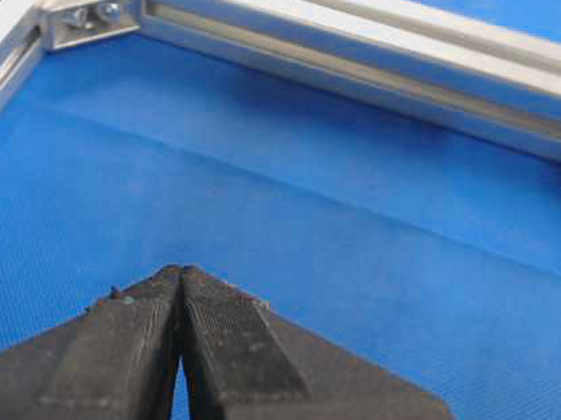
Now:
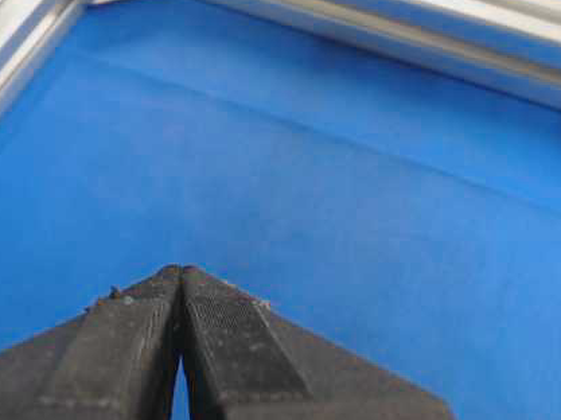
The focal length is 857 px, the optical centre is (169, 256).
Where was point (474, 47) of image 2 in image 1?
[449, 92]
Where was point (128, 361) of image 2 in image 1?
on the gripper
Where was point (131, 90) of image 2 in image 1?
[90, 138]
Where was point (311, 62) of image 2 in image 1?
[280, 108]
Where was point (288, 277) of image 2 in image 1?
hidden
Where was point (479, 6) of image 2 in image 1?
[453, 49]
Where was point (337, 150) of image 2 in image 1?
[304, 200]
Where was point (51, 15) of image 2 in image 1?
[10, 59]
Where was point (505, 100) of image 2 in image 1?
[482, 146]
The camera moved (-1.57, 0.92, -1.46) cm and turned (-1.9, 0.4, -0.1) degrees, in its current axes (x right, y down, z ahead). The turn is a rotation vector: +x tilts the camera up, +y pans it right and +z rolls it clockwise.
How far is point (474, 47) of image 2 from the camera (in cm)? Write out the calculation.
Same point in image 1: (449, 92)
Lens distortion: small
Without the rotation = (449, 92) rotated by (1.9, -0.4, 0.1) degrees = (445, 63)
Disparity in x = 445 − 474 = -29 px
Pixels from centre = 445 − 169 = 276 px
Depth = (focal length × move right − pixels from centre × move ahead) / disparity = (857 × (-1.57) − 276 × (-1.46)) / (-29) = (-1345.49 − (-402.96)) / (-29) = -942.53 / (-29) = 32.5 cm
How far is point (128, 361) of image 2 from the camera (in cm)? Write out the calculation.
Same point in image 1: it moves with the camera, so can't triangulate
Depth ≈ 9.1 cm
